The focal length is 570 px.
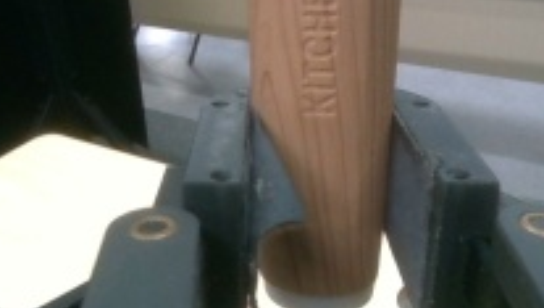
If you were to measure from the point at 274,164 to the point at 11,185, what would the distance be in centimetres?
62.2

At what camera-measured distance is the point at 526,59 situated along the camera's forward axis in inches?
55.66

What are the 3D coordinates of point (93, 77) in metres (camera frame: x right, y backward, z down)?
(-0.470, -1.480, -0.201)

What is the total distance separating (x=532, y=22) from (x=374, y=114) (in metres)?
1.442

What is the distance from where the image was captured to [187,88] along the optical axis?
6.810 ft

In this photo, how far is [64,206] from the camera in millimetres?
603

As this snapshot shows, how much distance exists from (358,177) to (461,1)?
143.3cm

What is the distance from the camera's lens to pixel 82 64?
1.453m

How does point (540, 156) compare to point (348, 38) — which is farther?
point (540, 156)

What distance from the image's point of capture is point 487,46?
1.430 metres

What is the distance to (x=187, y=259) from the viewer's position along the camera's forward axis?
6.6 centimetres

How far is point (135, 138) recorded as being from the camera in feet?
5.276

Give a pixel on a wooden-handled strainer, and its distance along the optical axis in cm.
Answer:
(324, 46), 8.4 cm

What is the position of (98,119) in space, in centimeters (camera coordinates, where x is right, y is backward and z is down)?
(-45.6, -149.0, -9.1)

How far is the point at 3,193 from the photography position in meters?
0.626

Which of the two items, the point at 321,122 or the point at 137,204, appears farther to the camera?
the point at 137,204

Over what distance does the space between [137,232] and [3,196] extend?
61.8 cm

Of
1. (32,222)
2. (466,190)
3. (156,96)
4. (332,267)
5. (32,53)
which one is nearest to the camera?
(466,190)
